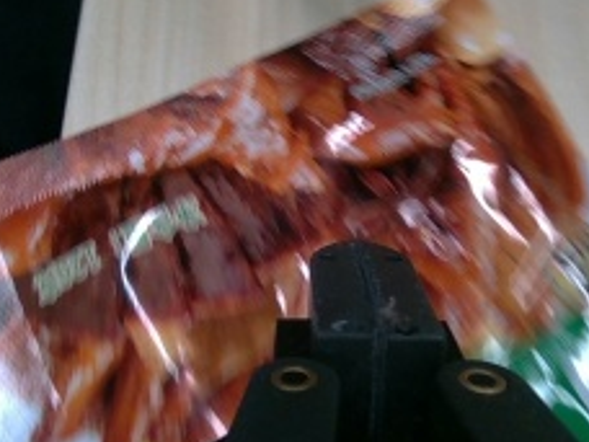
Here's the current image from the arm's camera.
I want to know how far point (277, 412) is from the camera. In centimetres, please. Approx. 6.4 centimetres
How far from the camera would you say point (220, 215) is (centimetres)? Approx. 14.2 centimetres
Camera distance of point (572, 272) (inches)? Approx. 5.5 inches
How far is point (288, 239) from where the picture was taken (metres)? Approx. 0.140 metres
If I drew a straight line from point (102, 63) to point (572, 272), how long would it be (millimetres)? Approx. 142 millimetres
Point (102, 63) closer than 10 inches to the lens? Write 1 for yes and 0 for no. 1
